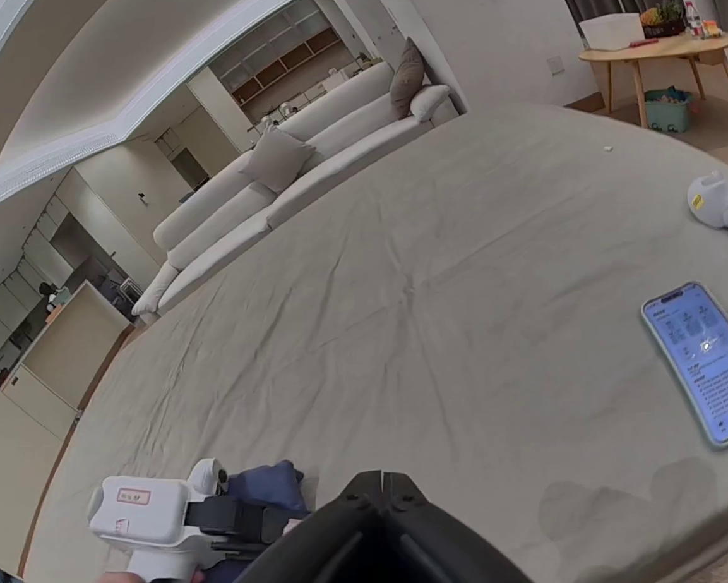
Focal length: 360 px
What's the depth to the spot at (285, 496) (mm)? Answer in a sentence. In this image, the depth of the spot at (285, 496) is roughly 302 mm.
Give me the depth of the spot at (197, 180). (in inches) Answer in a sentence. From where the picture was taken, the spot at (197, 180) is about 268.3 in away.
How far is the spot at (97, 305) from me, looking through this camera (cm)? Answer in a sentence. Measured from the camera, the spot at (97, 305) is 403.0 cm away.
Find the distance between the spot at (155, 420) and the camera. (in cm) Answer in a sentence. From the viewpoint of this photo, the spot at (155, 420) is 65.7 cm away.
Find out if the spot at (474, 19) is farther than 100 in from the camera nope
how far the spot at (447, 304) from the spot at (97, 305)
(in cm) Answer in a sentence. distance from the spot at (447, 304) to the spot at (97, 305) is roughly 518.0 cm
